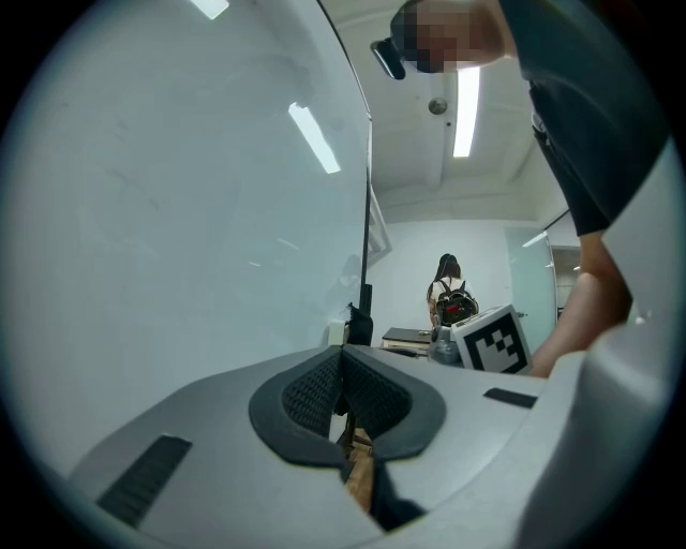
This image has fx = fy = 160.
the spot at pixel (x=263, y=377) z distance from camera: 2.5 in
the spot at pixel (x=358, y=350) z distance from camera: 3.9 in
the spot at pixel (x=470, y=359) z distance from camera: 4.2 in
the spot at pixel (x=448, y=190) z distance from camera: 98.8 in
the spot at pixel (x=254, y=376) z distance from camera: 2.5 in
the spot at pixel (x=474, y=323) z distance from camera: 4.6 in
